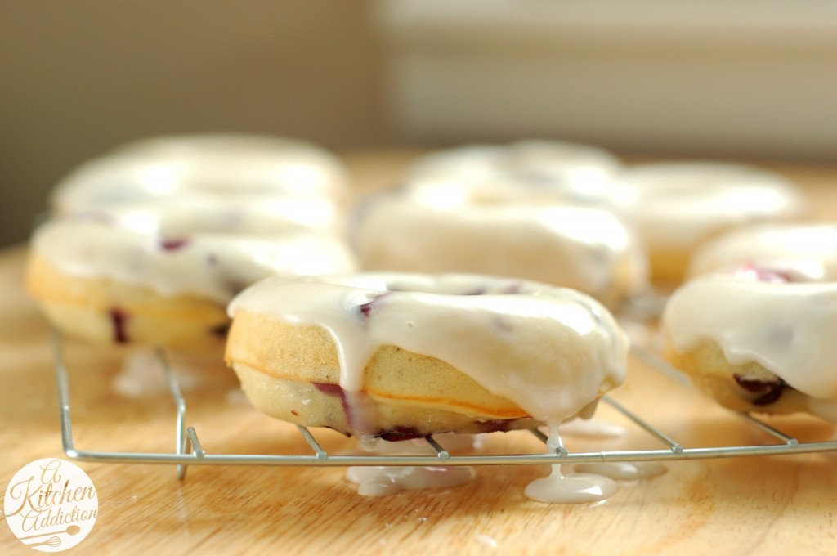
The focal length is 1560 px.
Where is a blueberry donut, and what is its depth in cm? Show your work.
Position in the image: (423, 353)
Edges: (230, 347), (624, 356)
Size in pixels = sqrt((624 - 230)^2 + (356 - 347)^2) = 394 px
Actual size ≈ 7.9 cm
Distance from the camera = focal length * actual size / size in pixels = 1560 * 7.9 / 394 = 31.3 cm
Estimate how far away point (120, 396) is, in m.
0.37
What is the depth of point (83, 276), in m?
0.39
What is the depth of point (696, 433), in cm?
34.3
